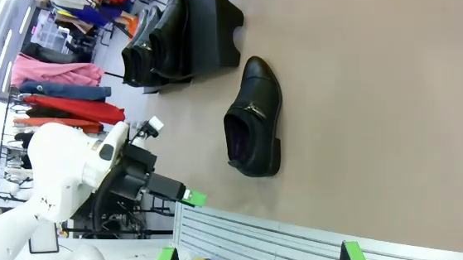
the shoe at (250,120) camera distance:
565 mm
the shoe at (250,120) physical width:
103 mm
